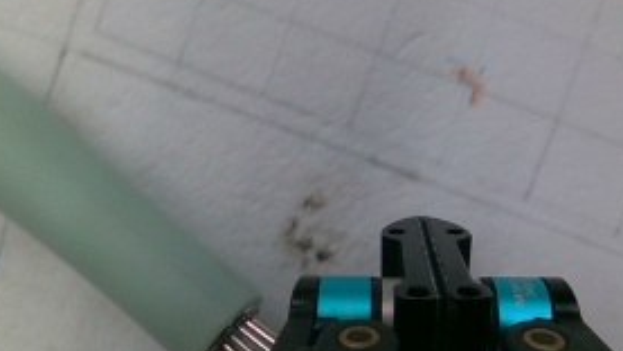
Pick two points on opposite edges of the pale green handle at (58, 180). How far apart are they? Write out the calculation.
Physical size ≈ 2.4 cm
Edge pixels: (22, 225), (86, 147)
Apparent size = √((86 − 22)² + (225 − 147)²) = 101 px
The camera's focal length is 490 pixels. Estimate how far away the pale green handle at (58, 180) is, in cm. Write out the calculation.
Depth = focal length × physical size / apparent size = 490 × 2.4 / 101 = 11.6 cm
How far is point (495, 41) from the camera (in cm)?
11.7
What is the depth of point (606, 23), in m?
0.116
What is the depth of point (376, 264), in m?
0.121
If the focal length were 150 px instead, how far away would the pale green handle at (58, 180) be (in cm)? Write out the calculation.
Depth = focal length × physical size / apparent size = 150 × 2.4 / 101 = 3.6 cm
